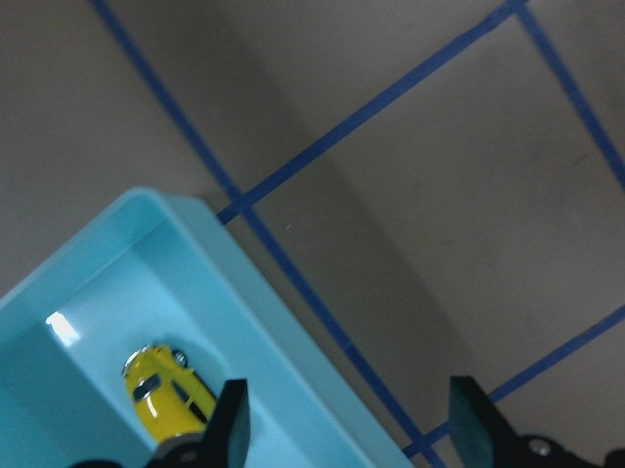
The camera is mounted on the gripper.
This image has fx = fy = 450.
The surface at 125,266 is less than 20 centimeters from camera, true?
No.
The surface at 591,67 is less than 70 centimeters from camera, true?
Yes.
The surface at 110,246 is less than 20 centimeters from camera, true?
No.
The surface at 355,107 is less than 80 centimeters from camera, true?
Yes.
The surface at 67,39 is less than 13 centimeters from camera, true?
No.
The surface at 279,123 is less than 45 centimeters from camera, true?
Yes.
